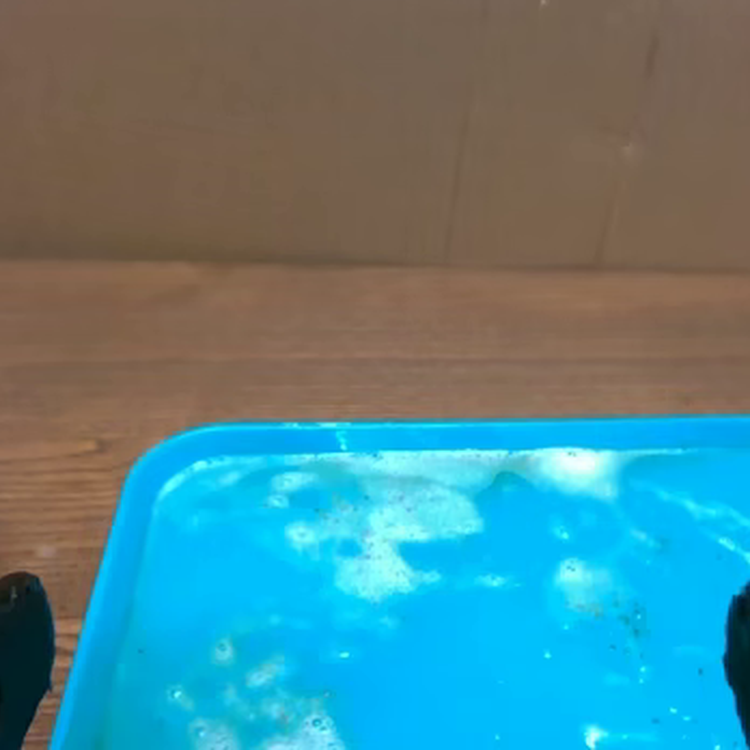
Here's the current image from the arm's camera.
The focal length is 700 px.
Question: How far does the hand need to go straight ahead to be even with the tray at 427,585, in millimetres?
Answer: Looking down the gripper's axis, the fingertips are behind the tray at 427,585 by 164 mm.

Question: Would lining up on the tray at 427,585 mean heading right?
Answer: yes

